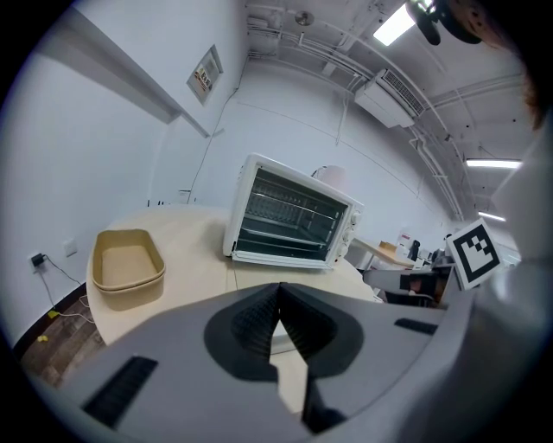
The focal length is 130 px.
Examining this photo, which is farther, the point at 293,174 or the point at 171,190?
the point at 171,190

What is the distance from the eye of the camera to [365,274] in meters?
0.160

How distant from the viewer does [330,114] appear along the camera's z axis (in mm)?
1637

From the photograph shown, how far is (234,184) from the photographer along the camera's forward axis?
1.710 m

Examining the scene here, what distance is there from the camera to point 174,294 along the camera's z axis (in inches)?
6.42

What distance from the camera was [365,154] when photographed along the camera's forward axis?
1839mm

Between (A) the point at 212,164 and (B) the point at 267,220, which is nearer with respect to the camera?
(B) the point at 267,220

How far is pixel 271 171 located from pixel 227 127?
183.6cm

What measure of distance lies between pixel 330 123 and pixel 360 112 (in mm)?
734

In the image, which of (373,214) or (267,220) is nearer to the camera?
(267,220)

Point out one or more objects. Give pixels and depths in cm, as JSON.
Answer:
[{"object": "counter", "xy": [195, 260], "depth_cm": 27.2}]

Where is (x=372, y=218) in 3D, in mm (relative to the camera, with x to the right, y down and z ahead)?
(1793, -50, 2113)

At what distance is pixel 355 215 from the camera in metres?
0.400

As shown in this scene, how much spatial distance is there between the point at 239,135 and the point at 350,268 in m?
1.939

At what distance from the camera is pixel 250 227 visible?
13.36 inches

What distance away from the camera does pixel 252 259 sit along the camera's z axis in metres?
0.322

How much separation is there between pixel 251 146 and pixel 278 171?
165.5cm

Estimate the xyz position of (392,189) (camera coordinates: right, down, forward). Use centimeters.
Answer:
(230.3, -64.0, 204.7)
